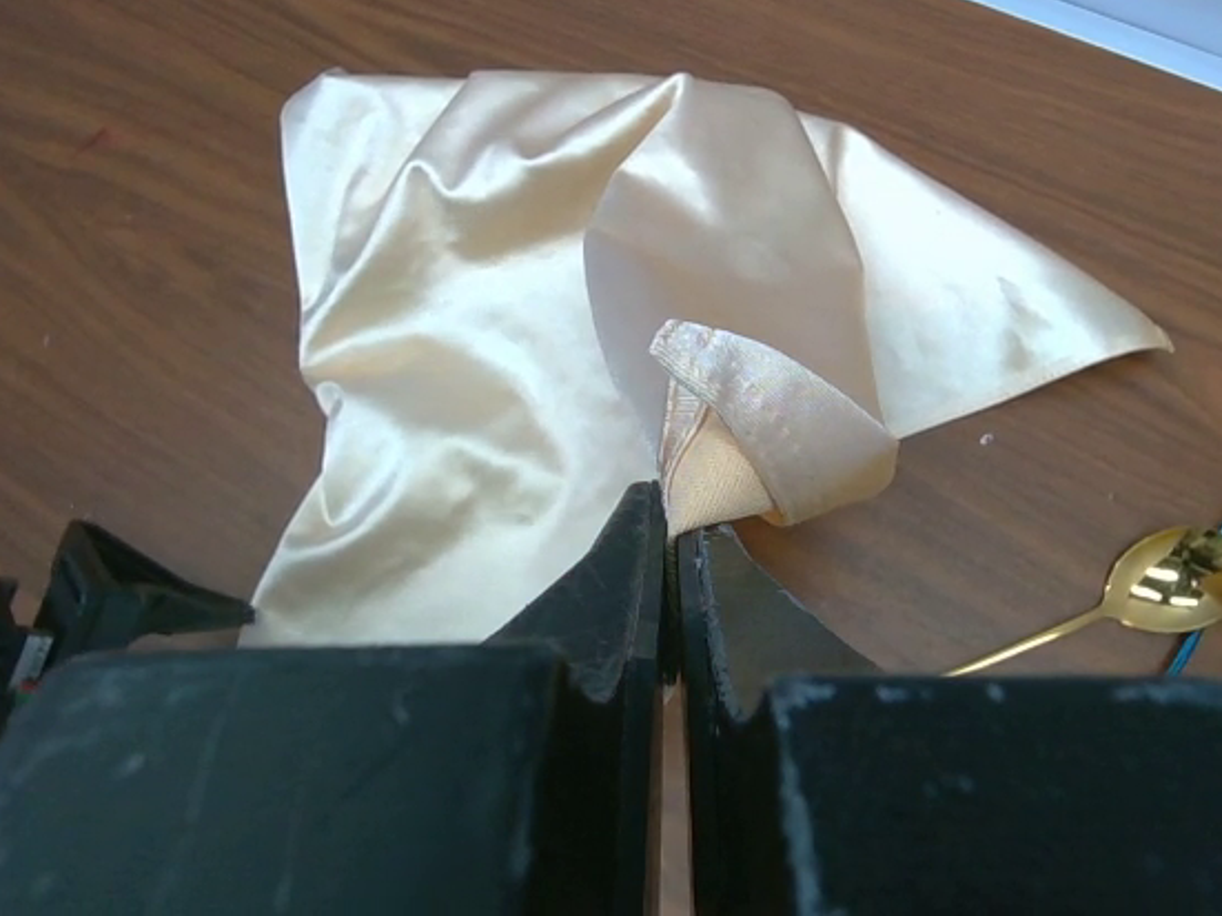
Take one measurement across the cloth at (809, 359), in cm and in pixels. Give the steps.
Real size ≈ 38.8 cm
Edges: (302, 359), (1105, 359)
Apparent size = 1105 - 302 = 803 px
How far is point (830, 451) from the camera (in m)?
0.138
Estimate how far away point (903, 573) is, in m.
0.381
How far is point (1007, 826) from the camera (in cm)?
3.0
